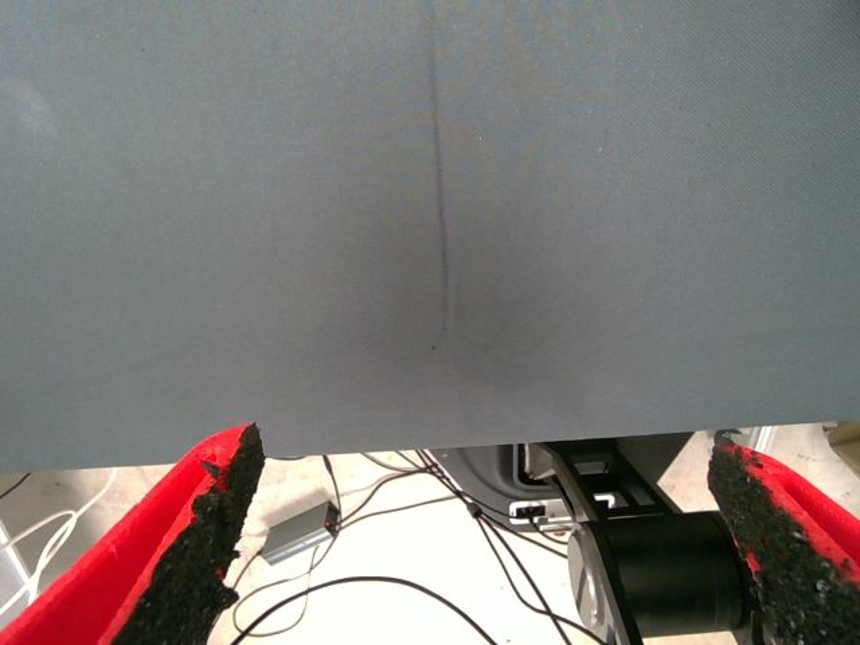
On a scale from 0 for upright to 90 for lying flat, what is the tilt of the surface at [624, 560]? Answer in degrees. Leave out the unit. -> 17
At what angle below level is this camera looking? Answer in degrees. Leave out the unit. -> 66
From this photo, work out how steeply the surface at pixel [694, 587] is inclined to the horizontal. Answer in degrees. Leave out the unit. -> 39
